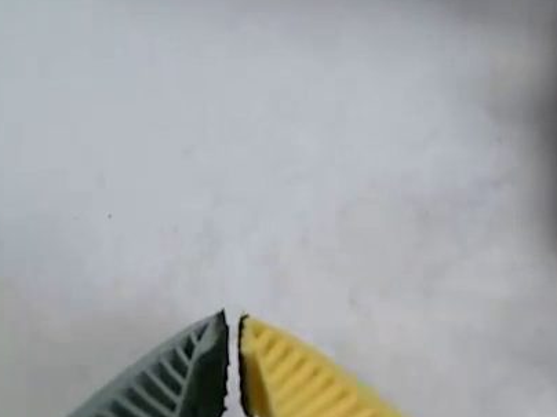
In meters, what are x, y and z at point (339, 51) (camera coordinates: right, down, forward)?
(0.024, -0.062, 0.246)

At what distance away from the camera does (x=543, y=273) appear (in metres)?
0.19

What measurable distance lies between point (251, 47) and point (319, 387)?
0.576ft

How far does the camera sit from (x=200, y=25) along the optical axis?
10.32 inches

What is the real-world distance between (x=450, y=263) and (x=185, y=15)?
0.15 meters

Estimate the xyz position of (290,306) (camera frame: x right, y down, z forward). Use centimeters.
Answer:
(0.4, 3.1, 19.3)

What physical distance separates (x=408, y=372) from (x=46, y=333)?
0.11 m

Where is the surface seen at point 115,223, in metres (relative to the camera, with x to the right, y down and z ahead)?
(-0.057, 0.005, 0.216)

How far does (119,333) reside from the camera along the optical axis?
19.5cm

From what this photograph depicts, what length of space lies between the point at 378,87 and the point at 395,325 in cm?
9.4

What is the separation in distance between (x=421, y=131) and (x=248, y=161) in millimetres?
62

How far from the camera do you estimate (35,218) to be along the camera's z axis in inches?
8.68

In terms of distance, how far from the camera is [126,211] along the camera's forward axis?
8.59 inches

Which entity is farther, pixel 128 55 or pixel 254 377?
pixel 128 55

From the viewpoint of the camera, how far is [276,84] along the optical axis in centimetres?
24.1

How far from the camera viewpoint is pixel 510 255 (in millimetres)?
195

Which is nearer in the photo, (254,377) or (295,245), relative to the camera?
(254,377)

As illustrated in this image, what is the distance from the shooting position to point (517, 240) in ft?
0.65

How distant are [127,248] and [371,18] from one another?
0.13 metres

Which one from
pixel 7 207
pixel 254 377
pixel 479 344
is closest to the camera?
pixel 254 377

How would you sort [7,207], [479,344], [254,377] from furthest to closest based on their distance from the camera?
1. [7,207]
2. [479,344]
3. [254,377]

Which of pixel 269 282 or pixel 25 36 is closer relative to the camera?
pixel 269 282

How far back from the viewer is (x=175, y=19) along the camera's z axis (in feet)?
0.87
